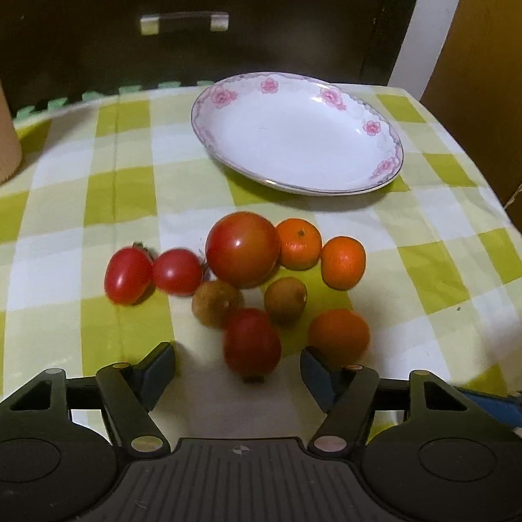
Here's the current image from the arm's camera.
Input: Can you tell me whether the checked tablecloth seen at [46, 290] or the white floral plate seen at [297, 133] is closer to the camera?
Output: the checked tablecloth
Input: narrower than 2.7 inches, the big tomato seen at [242, 249]? (yes/no)
Output: yes
